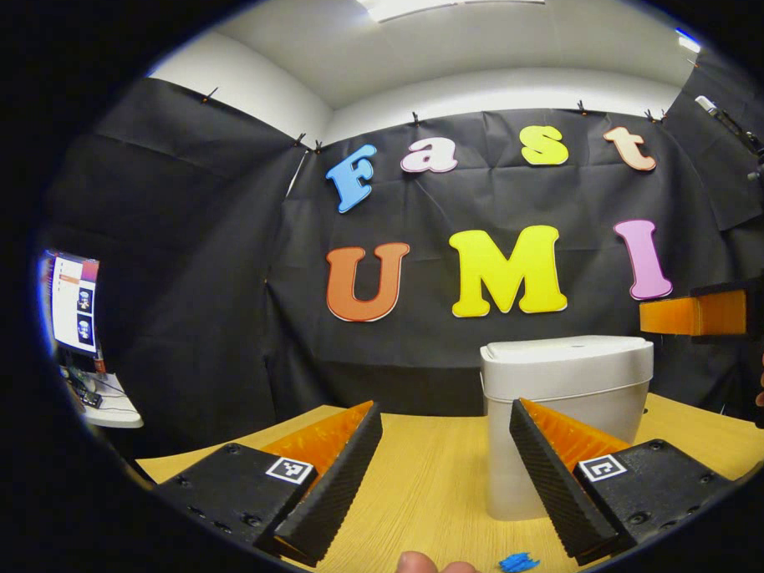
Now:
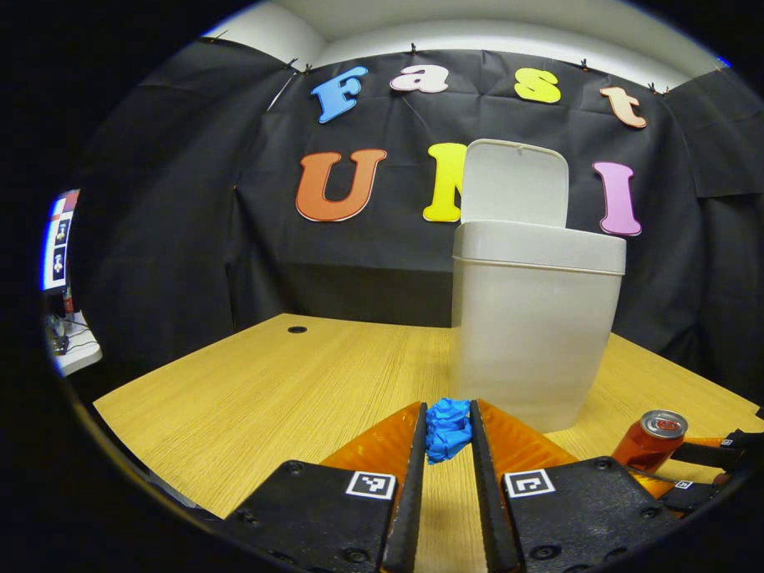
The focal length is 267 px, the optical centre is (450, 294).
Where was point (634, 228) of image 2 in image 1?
[665, 287]
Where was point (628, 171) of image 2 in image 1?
[649, 226]
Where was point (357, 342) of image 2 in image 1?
[399, 440]
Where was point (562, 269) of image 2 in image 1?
[587, 398]
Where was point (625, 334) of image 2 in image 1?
[667, 393]
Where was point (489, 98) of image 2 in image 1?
[500, 171]
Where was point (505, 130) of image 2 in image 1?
[521, 206]
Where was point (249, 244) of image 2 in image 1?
[285, 338]
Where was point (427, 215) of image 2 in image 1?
[456, 311]
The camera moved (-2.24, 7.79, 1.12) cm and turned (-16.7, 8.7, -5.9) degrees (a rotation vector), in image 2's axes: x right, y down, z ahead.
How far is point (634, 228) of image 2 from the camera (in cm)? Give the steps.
Same point in image 1: (665, 287)
Lens distortion: too large to triangulate
Estimated depth ≈ 68.8 cm
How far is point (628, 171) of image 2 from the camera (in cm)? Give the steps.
Same point in image 1: (649, 226)
Lens distortion: too large to triangulate
Estimated depth ≈ 66.2 cm
